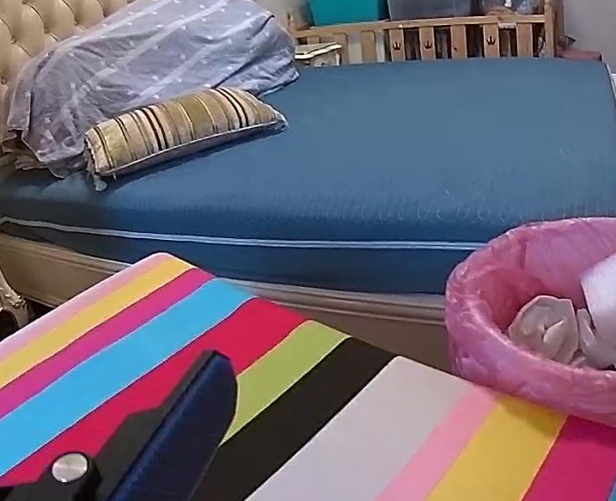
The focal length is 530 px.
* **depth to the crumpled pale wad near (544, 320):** 44.2 cm
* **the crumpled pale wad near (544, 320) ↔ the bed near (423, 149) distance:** 77.3 cm
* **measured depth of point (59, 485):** 7.3 cm
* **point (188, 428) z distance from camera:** 9.8 cm
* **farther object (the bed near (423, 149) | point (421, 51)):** point (421, 51)
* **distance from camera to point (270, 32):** 217.3 cm
